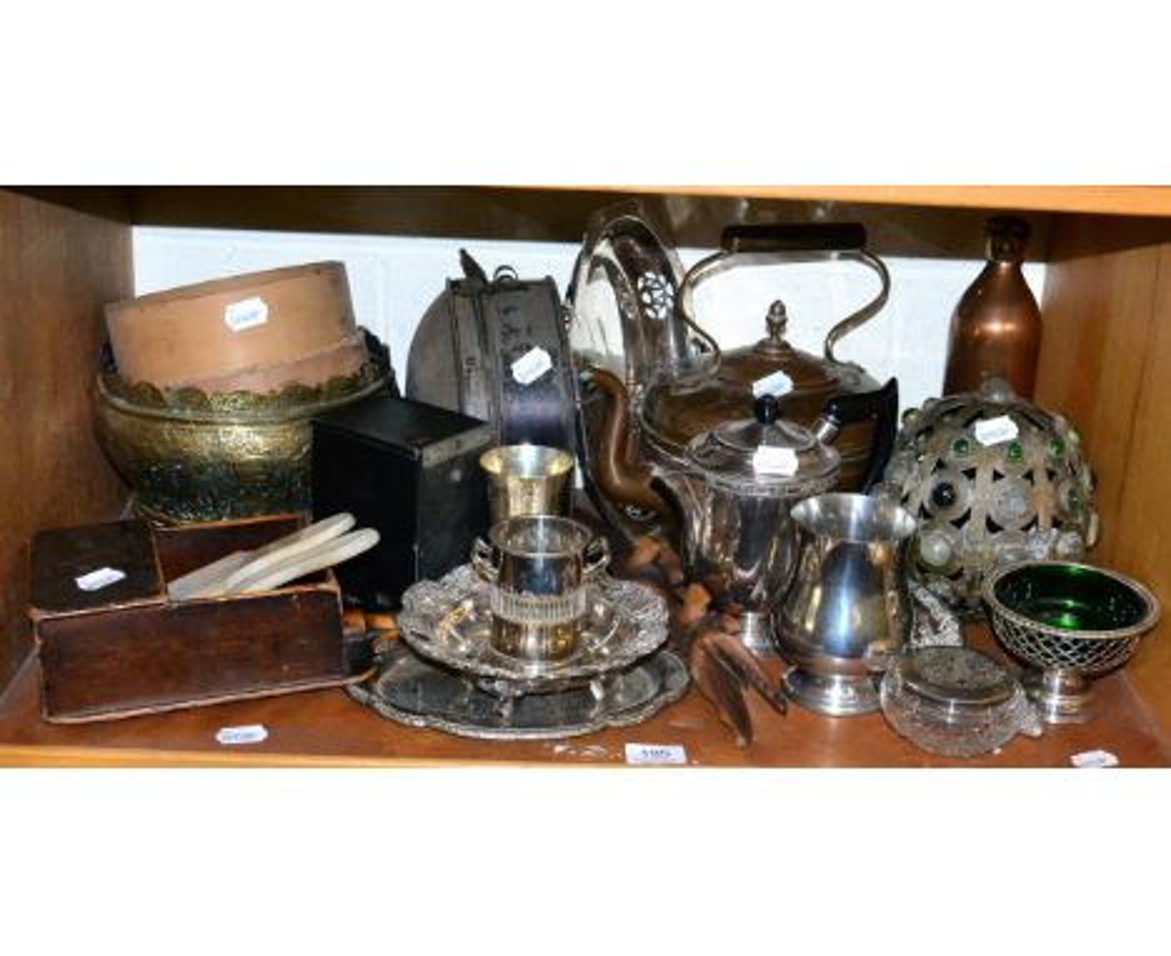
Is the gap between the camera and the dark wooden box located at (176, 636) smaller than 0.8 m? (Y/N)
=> N
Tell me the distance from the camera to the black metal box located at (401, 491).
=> About 1.65 m
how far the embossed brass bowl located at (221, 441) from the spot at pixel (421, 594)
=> About 0.19 m
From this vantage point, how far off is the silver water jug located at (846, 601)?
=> About 1.60 m
